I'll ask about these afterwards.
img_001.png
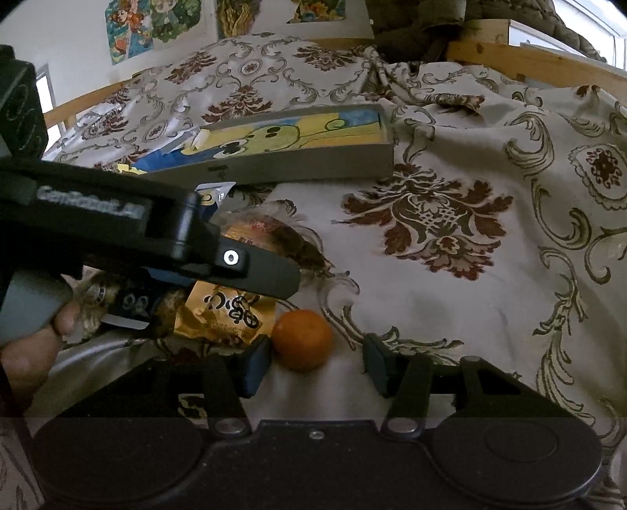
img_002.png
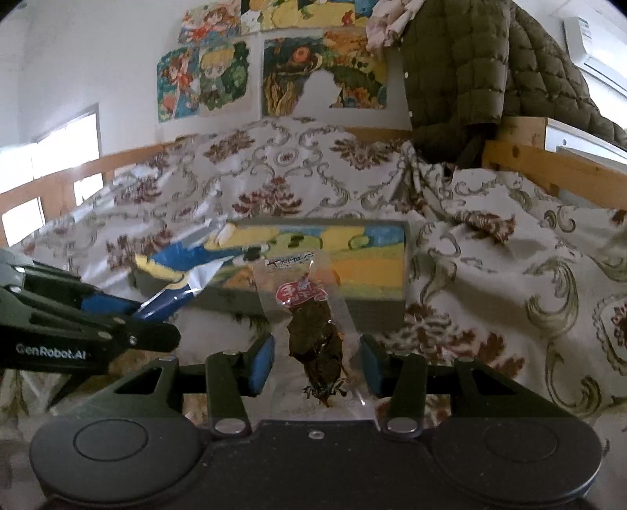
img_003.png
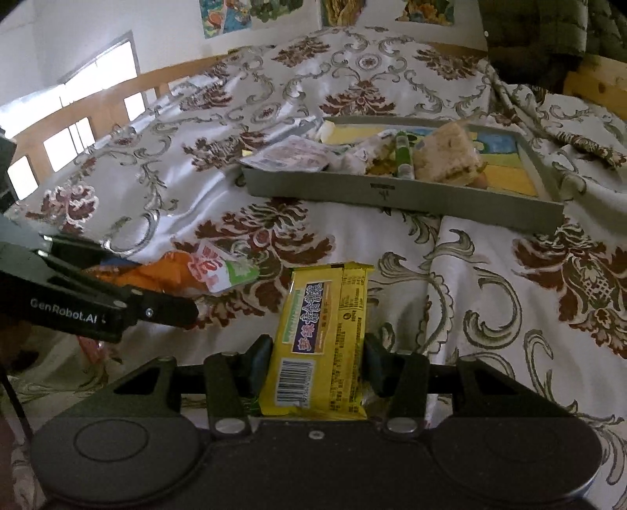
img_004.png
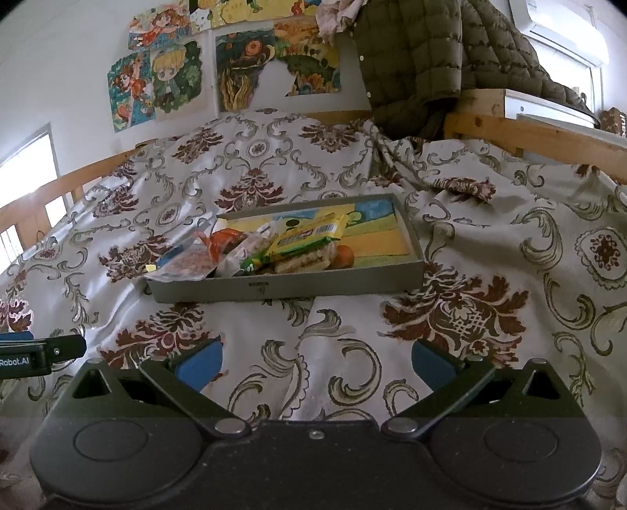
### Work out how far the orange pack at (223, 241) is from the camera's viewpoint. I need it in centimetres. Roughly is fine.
41 centimetres.

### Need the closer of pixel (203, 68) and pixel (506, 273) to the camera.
Pixel (506, 273).

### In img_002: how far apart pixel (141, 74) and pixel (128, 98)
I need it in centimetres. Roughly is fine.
15 centimetres.

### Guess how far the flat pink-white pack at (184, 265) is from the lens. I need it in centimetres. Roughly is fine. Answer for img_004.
38 centimetres.

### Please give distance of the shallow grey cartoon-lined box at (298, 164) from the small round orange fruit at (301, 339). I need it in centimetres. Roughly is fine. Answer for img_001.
19 centimetres.

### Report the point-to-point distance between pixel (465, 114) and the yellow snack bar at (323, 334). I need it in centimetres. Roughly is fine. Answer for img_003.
59 centimetres.

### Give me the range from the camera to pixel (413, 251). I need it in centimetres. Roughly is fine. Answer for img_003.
25 centimetres.

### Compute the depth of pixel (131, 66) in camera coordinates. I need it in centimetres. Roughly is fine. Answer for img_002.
103 centimetres.

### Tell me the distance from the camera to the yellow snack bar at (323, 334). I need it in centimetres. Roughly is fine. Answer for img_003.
14 centimetres.

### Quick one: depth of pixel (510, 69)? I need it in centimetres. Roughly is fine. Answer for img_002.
51 centimetres.

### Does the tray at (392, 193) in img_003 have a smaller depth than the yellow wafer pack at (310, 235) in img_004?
Yes.

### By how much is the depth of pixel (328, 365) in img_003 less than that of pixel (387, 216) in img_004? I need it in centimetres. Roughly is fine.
36 centimetres.

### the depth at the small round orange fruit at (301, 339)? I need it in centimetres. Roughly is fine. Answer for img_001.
15 centimetres.

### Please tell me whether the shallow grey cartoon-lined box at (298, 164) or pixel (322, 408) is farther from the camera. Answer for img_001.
The shallow grey cartoon-lined box at (298, 164).

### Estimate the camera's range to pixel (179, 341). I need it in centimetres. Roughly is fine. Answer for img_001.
16 centimetres.

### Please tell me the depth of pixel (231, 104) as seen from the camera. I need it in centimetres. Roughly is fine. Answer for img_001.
59 centimetres.

